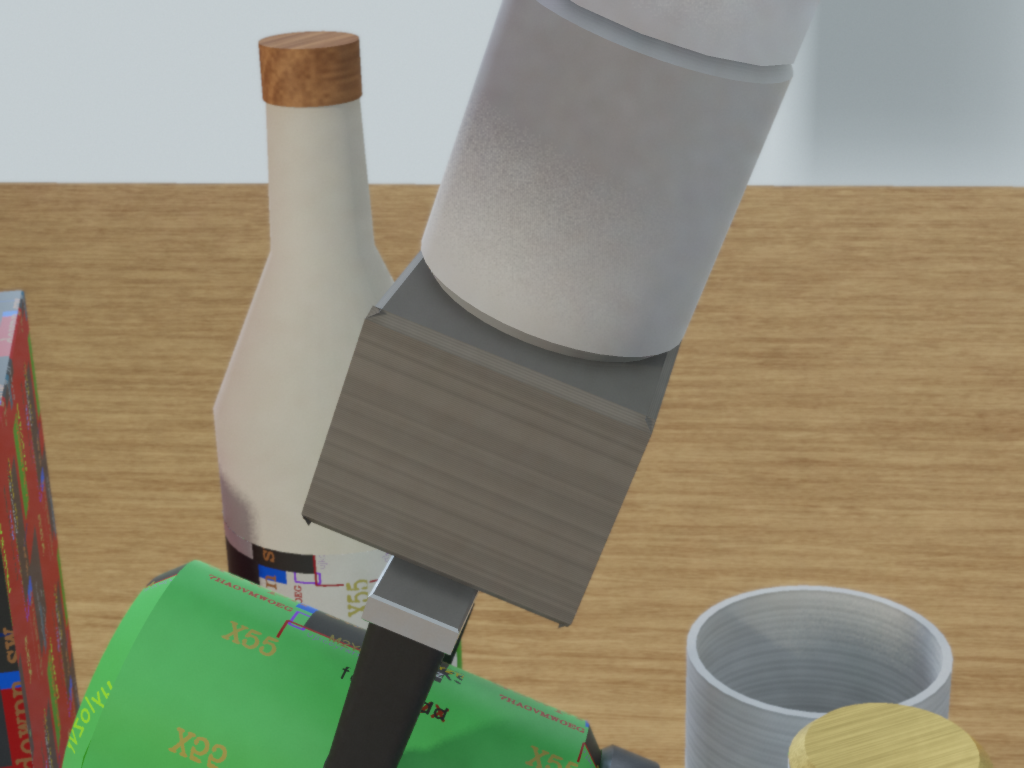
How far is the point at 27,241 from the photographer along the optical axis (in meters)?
4.626

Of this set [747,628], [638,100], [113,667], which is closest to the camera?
[638,100]

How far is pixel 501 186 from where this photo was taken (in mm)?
304

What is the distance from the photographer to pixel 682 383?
3538mm

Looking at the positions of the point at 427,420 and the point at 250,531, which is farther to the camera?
the point at 250,531

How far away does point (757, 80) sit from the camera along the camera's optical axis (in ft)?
0.967

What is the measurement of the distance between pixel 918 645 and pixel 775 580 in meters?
2.180

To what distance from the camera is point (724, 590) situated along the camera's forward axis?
8.878 feet

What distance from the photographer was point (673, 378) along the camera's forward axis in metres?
3.565

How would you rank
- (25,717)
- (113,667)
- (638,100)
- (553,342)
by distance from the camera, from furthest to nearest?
(25,717)
(113,667)
(553,342)
(638,100)

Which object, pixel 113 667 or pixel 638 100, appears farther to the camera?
pixel 113 667

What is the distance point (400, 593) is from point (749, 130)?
10.4 cm

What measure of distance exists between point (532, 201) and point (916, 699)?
0.964ft

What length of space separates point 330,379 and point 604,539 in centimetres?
21.9

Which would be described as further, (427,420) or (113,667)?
(113,667)

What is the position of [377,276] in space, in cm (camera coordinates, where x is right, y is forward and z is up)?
(-4.1, 52.8, 3.3)

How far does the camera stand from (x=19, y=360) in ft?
1.866

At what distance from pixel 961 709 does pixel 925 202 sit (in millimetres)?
2631

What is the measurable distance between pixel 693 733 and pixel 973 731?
187.5 centimetres

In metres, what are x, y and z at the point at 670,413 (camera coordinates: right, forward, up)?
(0.312, 3.389, -0.058)

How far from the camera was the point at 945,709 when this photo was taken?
0.551 m

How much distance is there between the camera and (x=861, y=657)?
0.605 m

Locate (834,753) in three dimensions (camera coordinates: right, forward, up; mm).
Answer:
(84, 451, -97)
